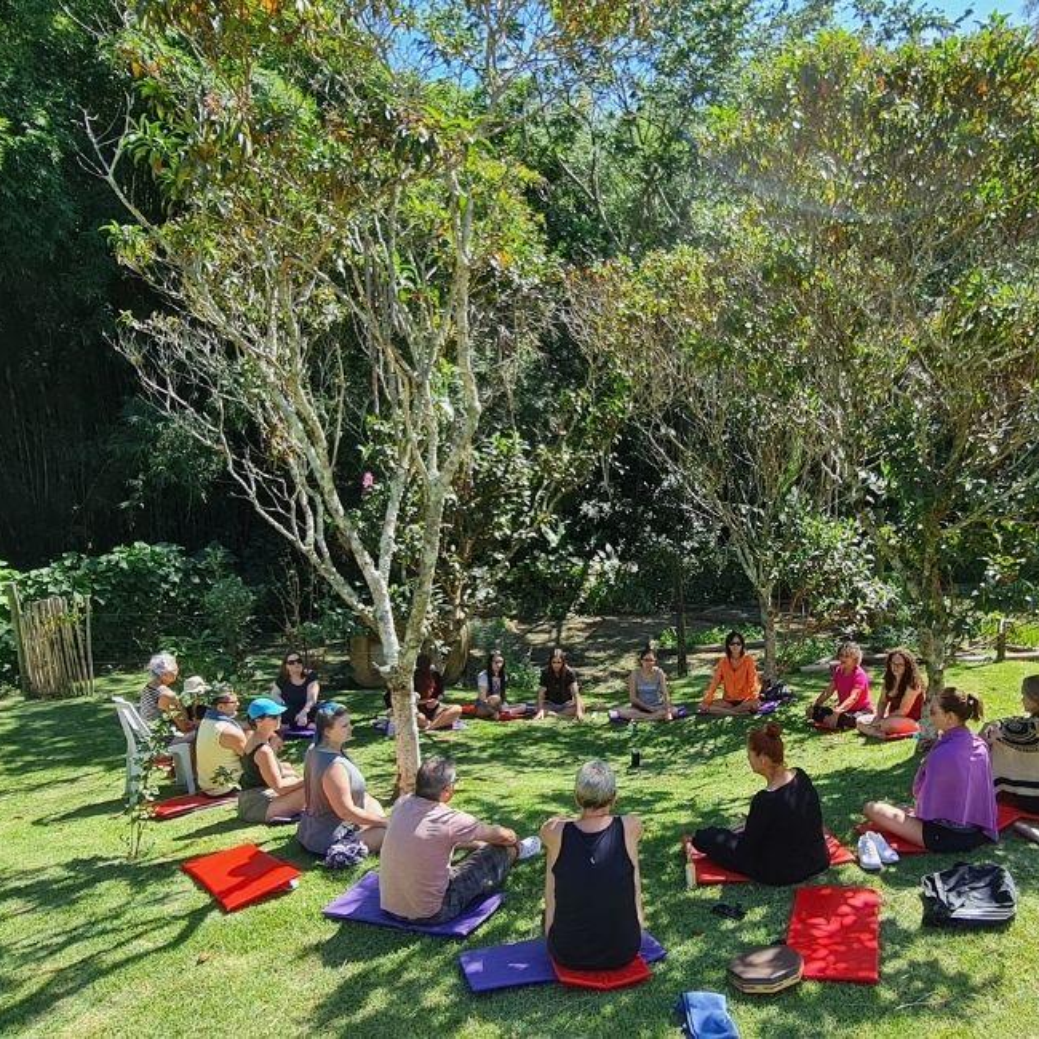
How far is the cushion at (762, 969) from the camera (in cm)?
385.4
